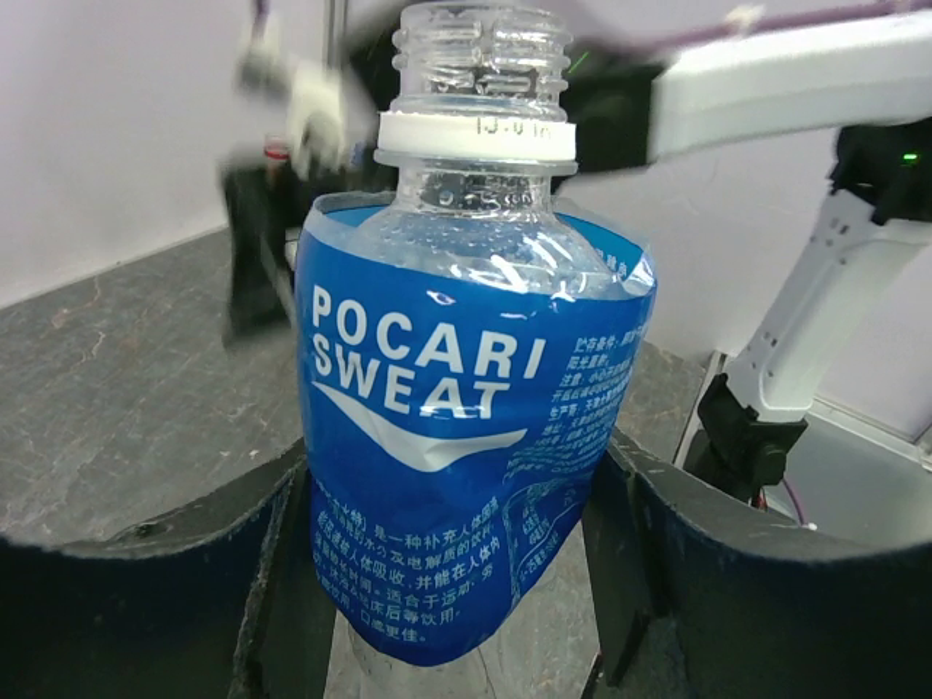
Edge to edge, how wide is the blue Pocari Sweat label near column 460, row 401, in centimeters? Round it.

I'd estimate 5 centimeters.

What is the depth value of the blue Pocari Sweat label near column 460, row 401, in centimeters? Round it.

That's 8 centimeters.

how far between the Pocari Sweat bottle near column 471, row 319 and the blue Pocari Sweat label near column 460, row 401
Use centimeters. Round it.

Roughly 1 centimeter in a straight line.

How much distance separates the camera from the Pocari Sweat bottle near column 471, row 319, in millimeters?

Somewhere near 72 millimeters.

